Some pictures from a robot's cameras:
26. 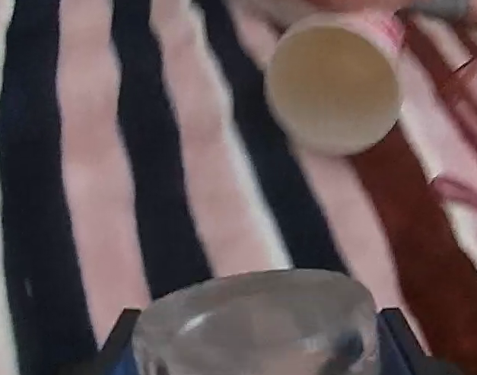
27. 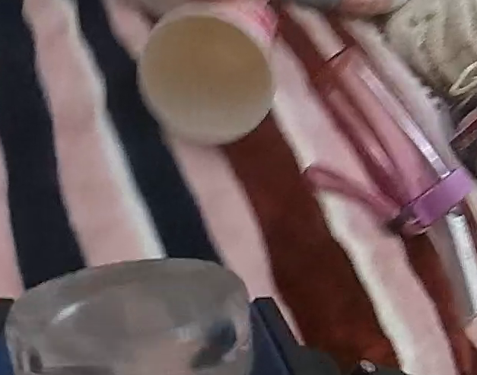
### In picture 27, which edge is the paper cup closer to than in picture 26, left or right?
left

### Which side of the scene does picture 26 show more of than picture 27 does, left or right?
left

